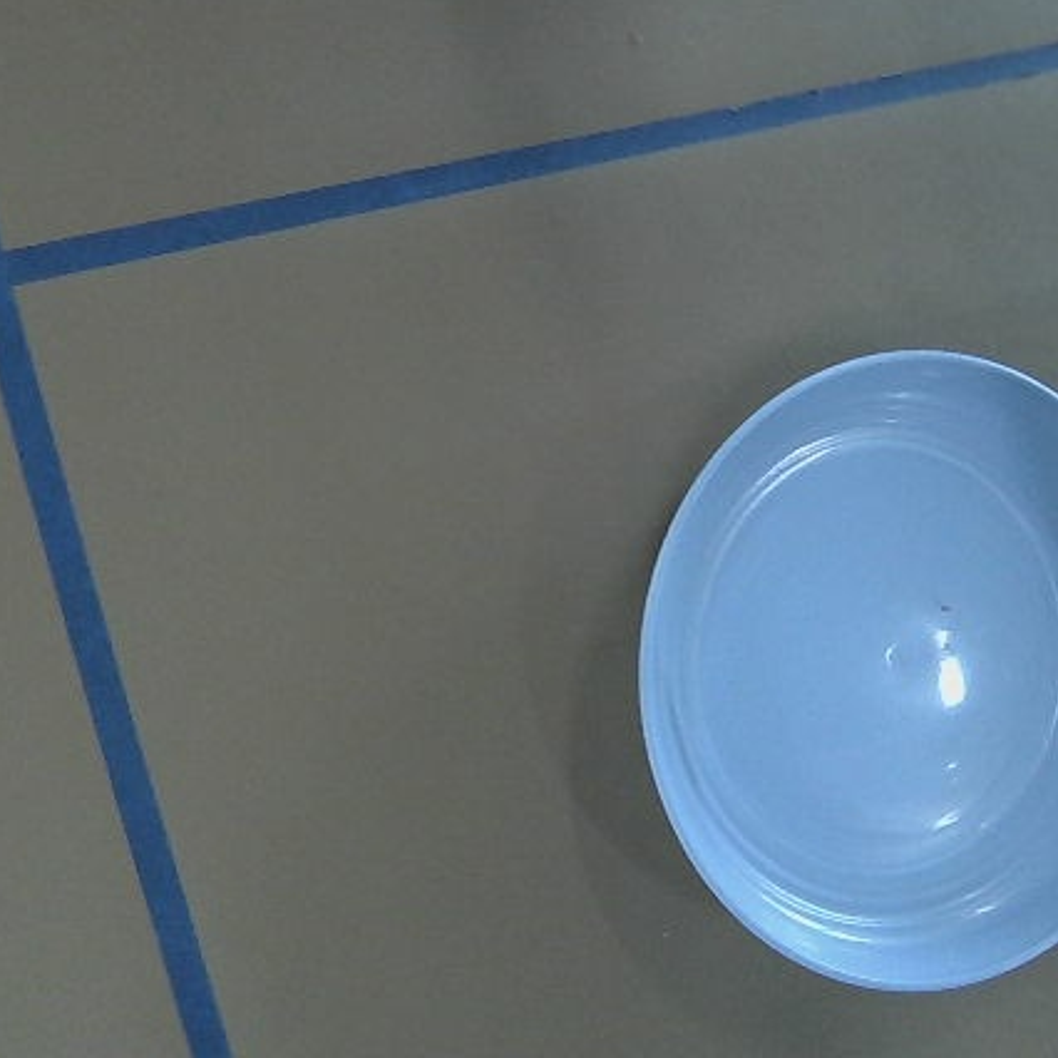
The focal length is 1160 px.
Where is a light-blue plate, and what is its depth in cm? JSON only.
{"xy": [917, 661], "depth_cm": 32.0}
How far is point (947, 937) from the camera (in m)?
0.309
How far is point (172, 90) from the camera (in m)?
0.262
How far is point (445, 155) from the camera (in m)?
0.278
